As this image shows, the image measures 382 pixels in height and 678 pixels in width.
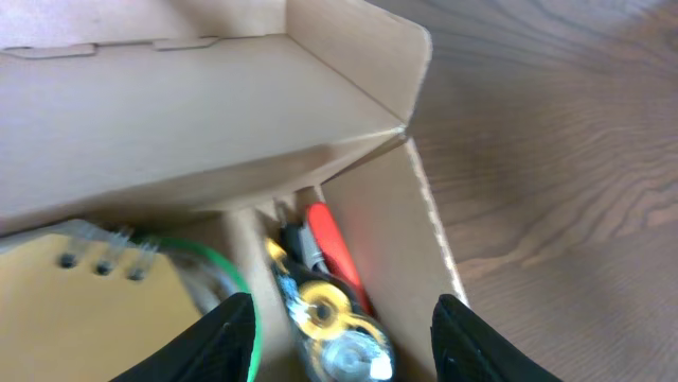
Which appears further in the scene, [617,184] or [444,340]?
[617,184]

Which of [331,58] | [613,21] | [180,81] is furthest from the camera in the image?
[613,21]

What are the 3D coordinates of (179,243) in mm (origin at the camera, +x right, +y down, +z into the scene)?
(-67, 21, 141)

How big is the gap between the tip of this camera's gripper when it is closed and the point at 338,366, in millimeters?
105

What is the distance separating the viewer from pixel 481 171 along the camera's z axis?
30.1 cm

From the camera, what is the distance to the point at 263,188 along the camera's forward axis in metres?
0.170

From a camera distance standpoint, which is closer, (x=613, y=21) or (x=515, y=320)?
(x=515, y=320)

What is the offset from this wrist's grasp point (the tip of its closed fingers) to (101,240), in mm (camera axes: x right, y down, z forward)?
(-68, -20, 3)

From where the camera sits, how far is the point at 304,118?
141mm

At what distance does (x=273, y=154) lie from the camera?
122 millimetres

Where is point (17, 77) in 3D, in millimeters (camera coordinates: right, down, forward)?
(-136, -48, 143)

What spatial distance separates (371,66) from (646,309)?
1.388ft

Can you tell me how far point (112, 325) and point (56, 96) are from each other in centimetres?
9.8

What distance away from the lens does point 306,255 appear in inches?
7.91

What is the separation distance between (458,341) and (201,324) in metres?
0.057

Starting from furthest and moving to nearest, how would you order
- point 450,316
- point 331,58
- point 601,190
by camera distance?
point 601,190 > point 331,58 > point 450,316

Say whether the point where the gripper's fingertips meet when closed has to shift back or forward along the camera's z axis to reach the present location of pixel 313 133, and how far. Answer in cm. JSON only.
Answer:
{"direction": "forward", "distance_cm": 3.8}

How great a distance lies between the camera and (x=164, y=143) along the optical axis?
0.385ft

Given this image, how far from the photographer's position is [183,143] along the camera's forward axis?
0.119 meters

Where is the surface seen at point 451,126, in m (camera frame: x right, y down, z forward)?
(0.095, -0.056, 0.295)

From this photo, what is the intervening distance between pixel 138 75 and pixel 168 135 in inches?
2.30

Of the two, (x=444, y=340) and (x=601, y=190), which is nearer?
(x=444, y=340)

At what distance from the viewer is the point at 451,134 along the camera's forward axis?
11.56 inches

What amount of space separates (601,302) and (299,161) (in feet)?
1.183

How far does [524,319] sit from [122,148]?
31.5 centimetres

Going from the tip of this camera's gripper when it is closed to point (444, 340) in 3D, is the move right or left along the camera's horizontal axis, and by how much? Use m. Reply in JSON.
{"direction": "right", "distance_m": 0.027}

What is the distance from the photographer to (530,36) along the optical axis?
1.212 ft
